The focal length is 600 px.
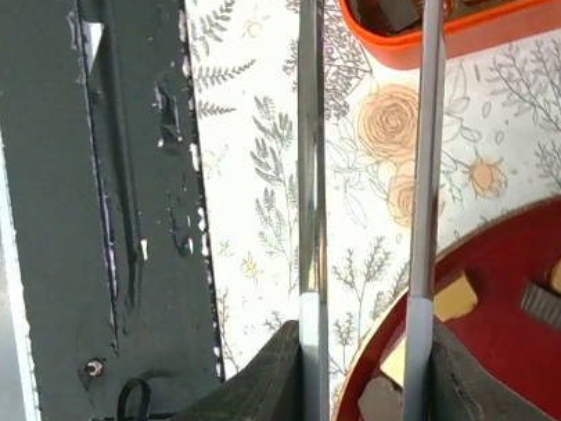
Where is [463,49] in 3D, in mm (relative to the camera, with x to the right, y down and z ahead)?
(89, -78, 287)

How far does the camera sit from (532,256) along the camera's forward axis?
0.923 feet

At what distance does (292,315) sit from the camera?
32.6 cm

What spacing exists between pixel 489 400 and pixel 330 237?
23.2 cm

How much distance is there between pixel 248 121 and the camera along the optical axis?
0.335m

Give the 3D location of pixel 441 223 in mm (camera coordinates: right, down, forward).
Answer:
(83, 7, 301)

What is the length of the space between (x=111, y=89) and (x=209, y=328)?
14.5 centimetres

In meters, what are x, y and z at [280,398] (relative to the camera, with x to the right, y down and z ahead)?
(0.000, 0.032, 0.100)

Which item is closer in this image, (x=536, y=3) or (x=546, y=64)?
(x=536, y=3)

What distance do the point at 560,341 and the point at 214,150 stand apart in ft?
0.685

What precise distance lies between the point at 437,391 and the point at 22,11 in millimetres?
348

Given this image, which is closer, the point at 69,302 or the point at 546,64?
the point at 546,64

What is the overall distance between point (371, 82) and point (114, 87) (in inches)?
5.74

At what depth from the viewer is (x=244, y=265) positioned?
33.5 centimetres

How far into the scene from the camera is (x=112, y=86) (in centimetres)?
35.9

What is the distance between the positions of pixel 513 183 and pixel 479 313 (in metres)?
0.068

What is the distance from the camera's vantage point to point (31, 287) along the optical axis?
37.3cm

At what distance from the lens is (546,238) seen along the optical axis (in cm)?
27.9

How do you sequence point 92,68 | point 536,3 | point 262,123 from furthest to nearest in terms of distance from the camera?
point 92,68
point 262,123
point 536,3

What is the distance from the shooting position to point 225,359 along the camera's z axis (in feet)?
1.111

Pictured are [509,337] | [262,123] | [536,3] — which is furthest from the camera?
[262,123]

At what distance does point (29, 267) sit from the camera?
0.373m

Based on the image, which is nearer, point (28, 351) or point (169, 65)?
point (169, 65)
